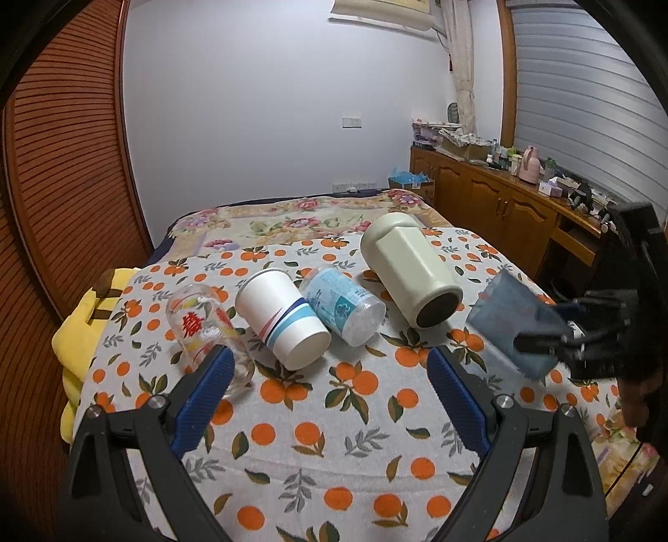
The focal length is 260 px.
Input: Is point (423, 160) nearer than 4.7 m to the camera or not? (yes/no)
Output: Yes.
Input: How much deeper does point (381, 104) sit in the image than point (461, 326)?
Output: Around 1.53 m deeper.
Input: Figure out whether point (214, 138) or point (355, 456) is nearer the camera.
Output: It looks like point (355, 456) is nearer.
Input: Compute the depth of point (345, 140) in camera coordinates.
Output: It's roughly 1.96 m from the lens.
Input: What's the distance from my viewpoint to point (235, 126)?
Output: It's 1.65 m away.
